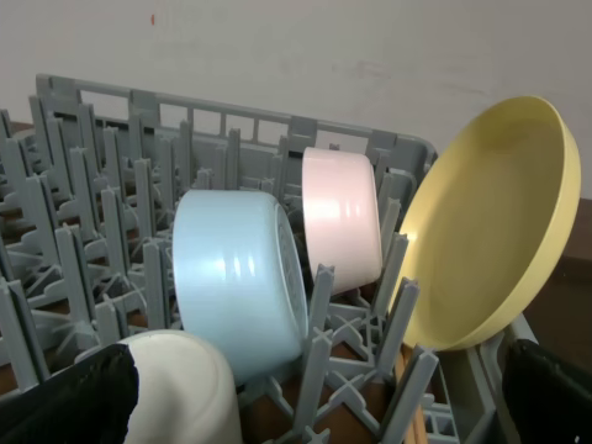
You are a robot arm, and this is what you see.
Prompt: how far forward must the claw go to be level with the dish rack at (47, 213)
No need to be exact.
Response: The fingertips would come level with the dish rack at (47, 213) after a forward move of 8 in.

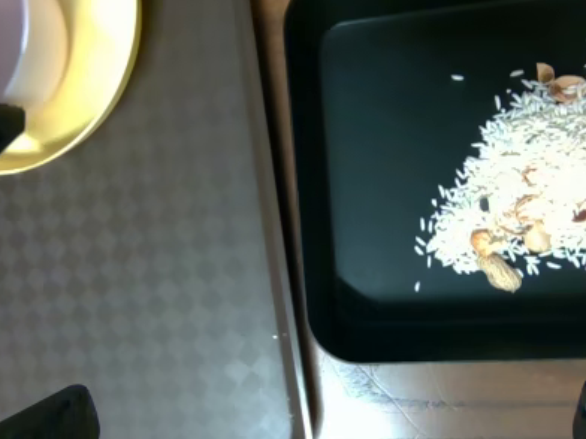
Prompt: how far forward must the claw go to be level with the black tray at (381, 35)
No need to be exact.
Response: The fingertips would come level with the black tray at (381, 35) after a forward move of 8 in.

